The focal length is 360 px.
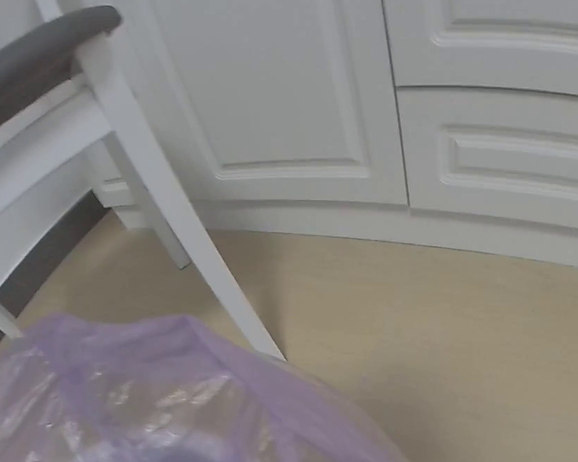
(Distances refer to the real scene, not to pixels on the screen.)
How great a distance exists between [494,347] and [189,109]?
592mm

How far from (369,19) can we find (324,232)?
1.221 feet

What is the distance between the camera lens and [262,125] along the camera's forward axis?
58.0 centimetres

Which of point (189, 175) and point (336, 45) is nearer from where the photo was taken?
point (336, 45)

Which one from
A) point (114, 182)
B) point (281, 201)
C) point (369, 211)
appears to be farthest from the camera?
point (114, 182)

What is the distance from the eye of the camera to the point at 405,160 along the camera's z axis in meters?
0.49

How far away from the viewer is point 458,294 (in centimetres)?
47.5

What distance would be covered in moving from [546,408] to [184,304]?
608 mm

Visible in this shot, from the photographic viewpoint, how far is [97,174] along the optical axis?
89.4cm

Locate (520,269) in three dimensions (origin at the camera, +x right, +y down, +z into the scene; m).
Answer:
(0.342, 0.040, 0.473)

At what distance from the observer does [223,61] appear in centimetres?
53.7

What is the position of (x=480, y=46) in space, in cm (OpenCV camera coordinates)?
(18.6, -21.0, 35.1)

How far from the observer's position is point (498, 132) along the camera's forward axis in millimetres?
399

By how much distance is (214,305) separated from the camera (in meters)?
0.63

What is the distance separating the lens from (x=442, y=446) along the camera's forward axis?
1.028 feet

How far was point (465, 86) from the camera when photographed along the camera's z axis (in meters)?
0.39

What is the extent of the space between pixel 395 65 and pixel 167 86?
37.4 centimetres

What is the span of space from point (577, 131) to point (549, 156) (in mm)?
46

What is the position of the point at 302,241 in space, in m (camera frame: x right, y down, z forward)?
(0.026, 0.019, 0.694)

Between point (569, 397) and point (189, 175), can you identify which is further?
point (189, 175)

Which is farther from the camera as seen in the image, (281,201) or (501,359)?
(281,201)

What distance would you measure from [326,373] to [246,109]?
0.40 meters

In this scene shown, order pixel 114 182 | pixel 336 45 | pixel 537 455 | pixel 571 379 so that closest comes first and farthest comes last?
pixel 537 455
pixel 571 379
pixel 336 45
pixel 114 182
